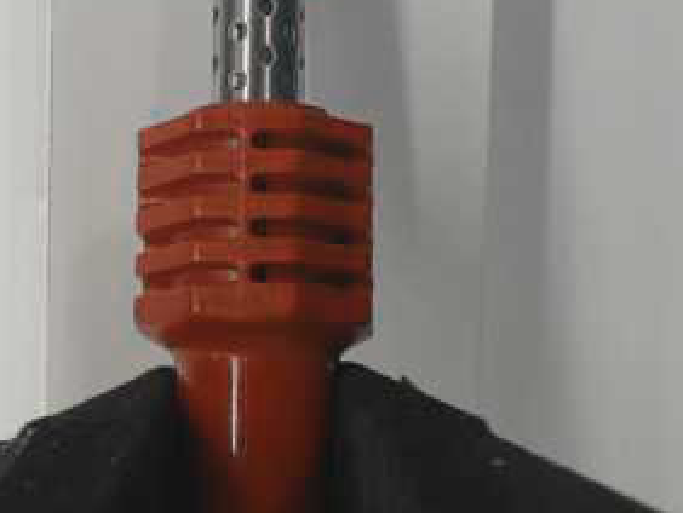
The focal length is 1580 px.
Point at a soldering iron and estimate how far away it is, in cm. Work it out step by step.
Position in the image: (250, 468)
Edges: (136, 298), (369, 298)
Size in the image = 369 - 136 = 233 px
True size ≈ 2.3 cm
Depth = focal length × true size / size in the image = 1580 × 2.3 / 233 = 15.6 cm
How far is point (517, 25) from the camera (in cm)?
20.9
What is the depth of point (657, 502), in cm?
21.5
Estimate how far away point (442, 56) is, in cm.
20.2
